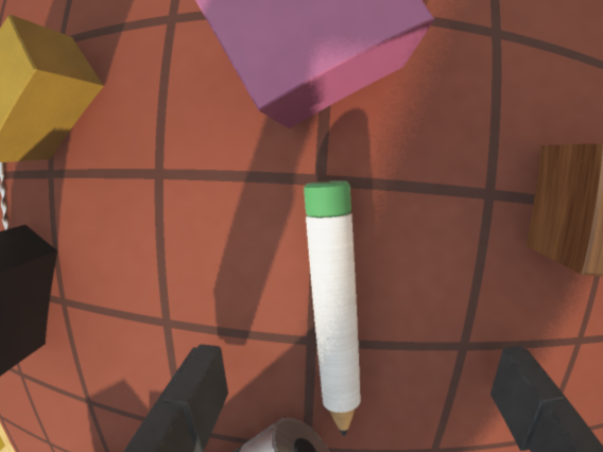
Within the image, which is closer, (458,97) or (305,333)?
(458,97)

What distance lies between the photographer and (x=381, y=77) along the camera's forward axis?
10.7 cm

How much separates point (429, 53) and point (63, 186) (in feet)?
0.50

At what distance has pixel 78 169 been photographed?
126 millimetres

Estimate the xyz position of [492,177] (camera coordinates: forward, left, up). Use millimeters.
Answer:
(108, -66, 17)

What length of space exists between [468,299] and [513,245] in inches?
1.03

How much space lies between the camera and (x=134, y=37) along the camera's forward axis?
0.11 metres

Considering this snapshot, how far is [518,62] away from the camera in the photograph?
9.9 cm

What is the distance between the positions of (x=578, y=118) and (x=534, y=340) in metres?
0.09

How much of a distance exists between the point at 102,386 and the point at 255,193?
0.421ft

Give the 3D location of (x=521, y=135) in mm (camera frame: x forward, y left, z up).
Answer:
(104, -77, 33)

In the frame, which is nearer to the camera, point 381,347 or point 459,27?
point 459,27

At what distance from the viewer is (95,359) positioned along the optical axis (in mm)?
143

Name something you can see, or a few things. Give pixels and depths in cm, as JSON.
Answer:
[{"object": "cube", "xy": [601, 210], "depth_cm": 7.1}, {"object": "marker", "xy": [334, 296], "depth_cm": 10.8}, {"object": "block", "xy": [308, 20], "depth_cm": 6.7}]

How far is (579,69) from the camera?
0.314 feet

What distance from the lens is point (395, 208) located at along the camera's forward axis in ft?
0.38

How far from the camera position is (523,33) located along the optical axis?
9.7 cm
